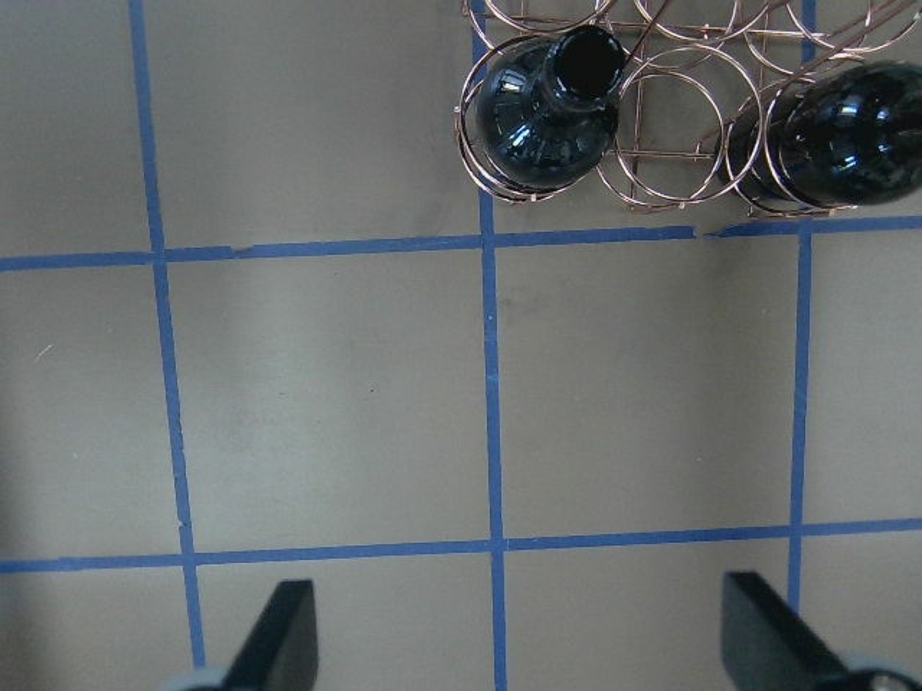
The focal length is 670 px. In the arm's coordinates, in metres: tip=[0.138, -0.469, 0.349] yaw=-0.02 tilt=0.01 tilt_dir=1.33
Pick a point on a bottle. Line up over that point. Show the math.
Bottle: pixel (565, 137)
Going straight down, the gripper lands at: (481, 382)
Gap right in the picture ≈ 0.036 m
Gap up in the picture ≈ 0.141 m
Picture right, in the arm's axes = (cos(yaw), sin(yaw)) = (cos(-0.02), sin(-0.02)) = (1.000, -0.020)
Picture up, in the arm's axes = (-sin(yaw), cos(yaw)) = (0.020, 1.000)
Move = gap right × picture right + gap up × picture up = 0.036 × (1.000, -0.020) + 0.141 × (0.020, 1.000) = (0.039, 0.140) m
Target = tip + move = (0.138, -0.469) + (0.039, 0.140) = (0.177, -0.329) m
Length of the move = √(0.039² + 0.140²) = 0.145 m
Lined up to begin with (within 0.02 m)? 0.145 ≥ 0.02, so no
